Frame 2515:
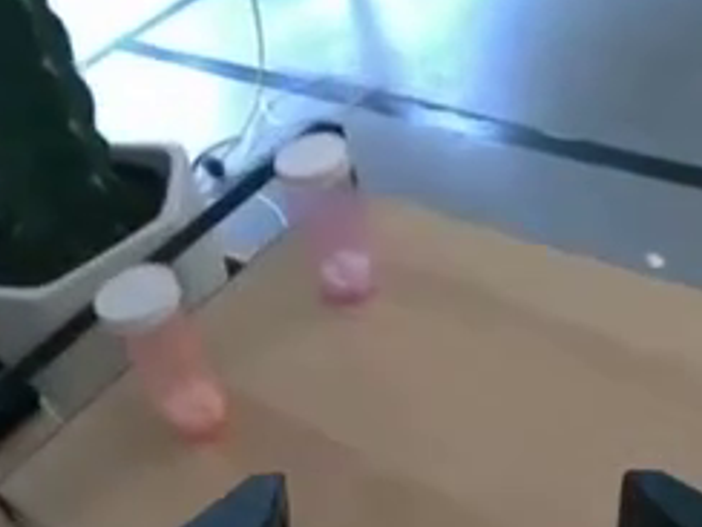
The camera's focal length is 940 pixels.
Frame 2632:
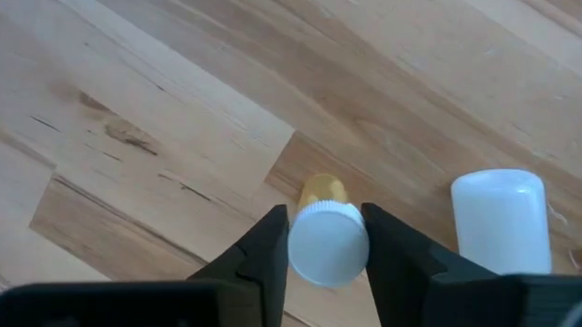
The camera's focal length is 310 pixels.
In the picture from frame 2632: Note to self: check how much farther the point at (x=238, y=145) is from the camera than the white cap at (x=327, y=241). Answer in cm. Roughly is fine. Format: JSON {"result_cm": 7}
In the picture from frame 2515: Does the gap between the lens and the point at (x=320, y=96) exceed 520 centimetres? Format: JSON {"result": false}
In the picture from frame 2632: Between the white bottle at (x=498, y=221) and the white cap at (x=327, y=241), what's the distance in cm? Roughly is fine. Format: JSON {"result_cm": 8}
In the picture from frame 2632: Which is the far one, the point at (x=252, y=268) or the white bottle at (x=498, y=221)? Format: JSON {"result": "white bottle at (x=498, y=221)"}
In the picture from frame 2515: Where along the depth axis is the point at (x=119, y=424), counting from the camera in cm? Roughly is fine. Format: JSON {"result_cm": 34}
